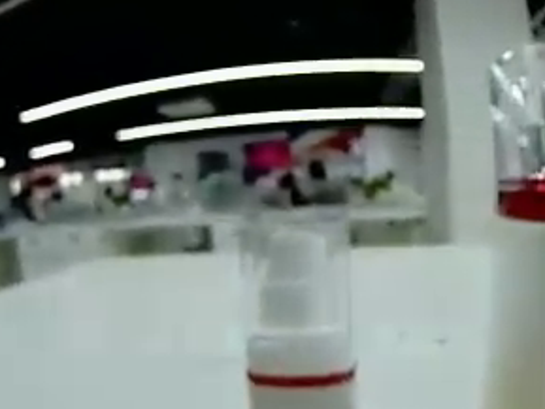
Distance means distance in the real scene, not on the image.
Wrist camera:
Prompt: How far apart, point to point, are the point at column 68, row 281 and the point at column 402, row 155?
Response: 4741 mm

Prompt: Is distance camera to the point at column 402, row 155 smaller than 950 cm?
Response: Yep

